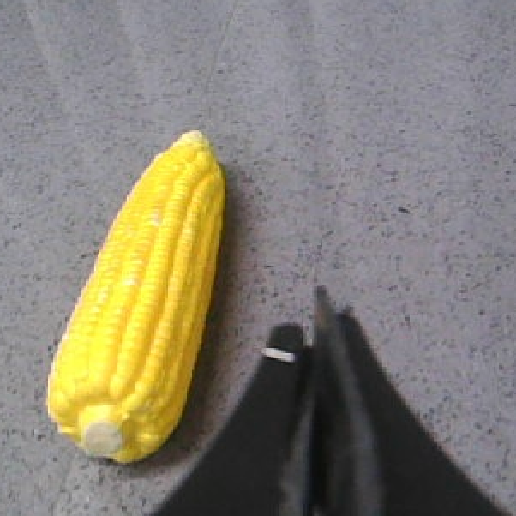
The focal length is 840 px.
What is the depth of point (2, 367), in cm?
35.5
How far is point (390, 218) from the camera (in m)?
0.40
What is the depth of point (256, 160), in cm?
45.6
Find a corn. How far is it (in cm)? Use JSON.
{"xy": [127, 354], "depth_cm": 28.7}
